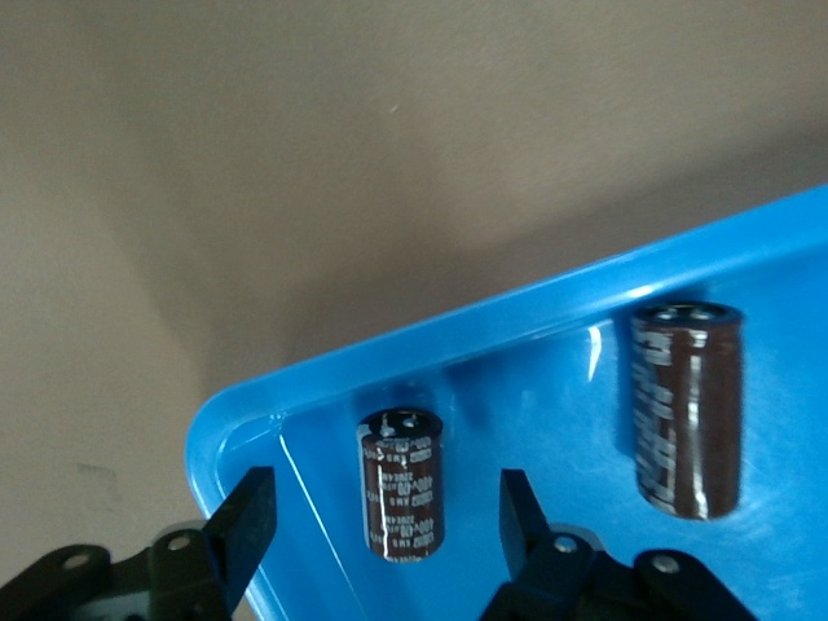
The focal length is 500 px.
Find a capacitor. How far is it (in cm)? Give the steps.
Pixel: (401, 481)
Opposite edges: (399, 409), (404, 561)
Apparent size = √((404 − 399)² + (561 − 409)²) = 152 px
Actual size ≈ 5.3 cm
Distance from the camera = focal length × actual size / apparent size = 500 × 5.3 / 152 = 17.4 cm
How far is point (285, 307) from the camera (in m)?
0.191
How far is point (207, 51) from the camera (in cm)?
17.1
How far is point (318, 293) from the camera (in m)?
0.186
